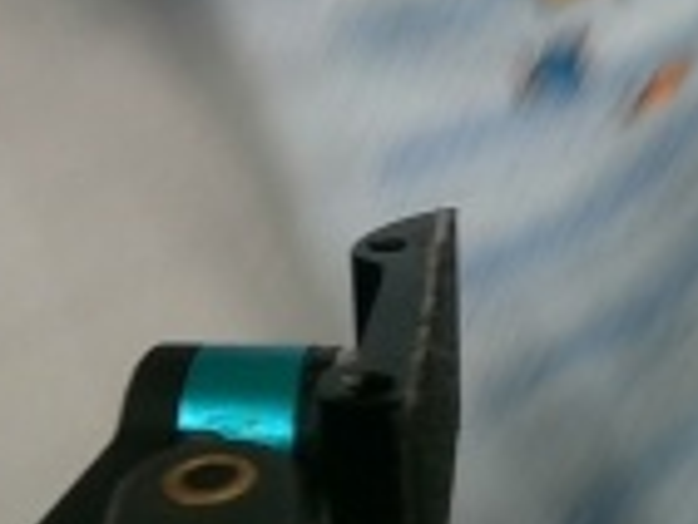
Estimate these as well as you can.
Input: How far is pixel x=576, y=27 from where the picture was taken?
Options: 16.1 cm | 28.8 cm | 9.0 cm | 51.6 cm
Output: 16.1 cm
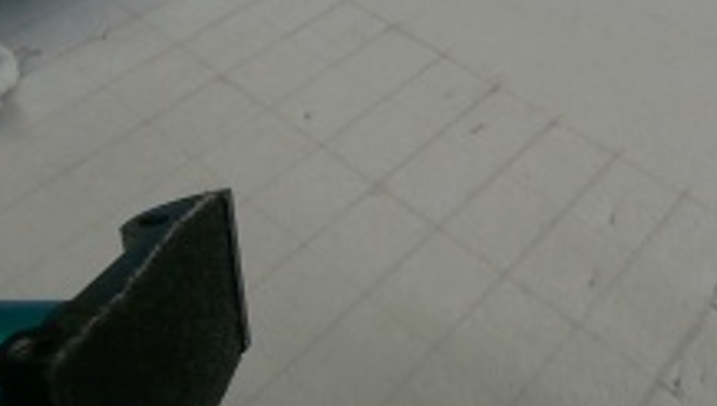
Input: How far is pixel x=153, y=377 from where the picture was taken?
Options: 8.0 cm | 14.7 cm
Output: 8.0 cm
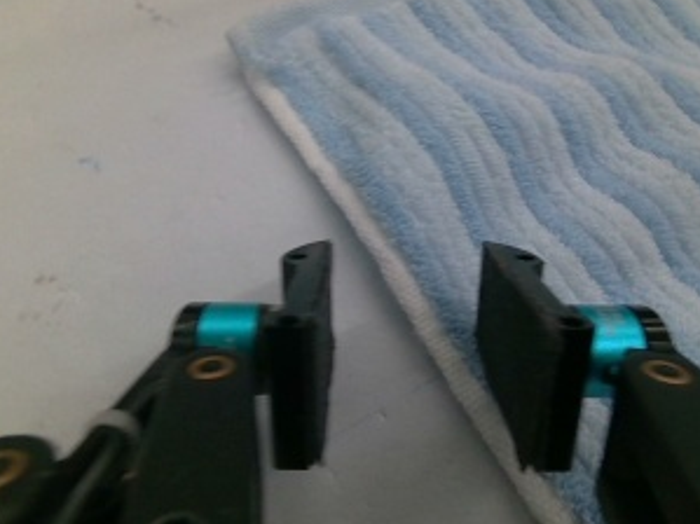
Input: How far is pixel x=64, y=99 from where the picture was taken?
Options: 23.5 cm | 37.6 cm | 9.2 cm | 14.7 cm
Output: 14.7 cm
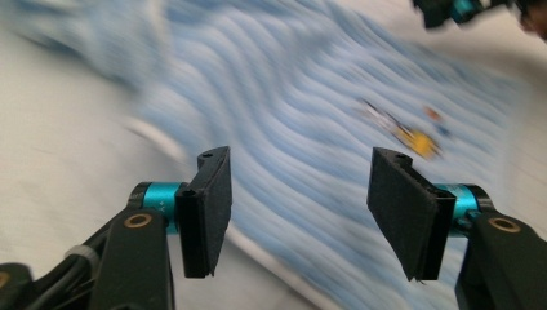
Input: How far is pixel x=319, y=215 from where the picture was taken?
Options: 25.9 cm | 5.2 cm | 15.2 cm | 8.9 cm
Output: 15.2 cm
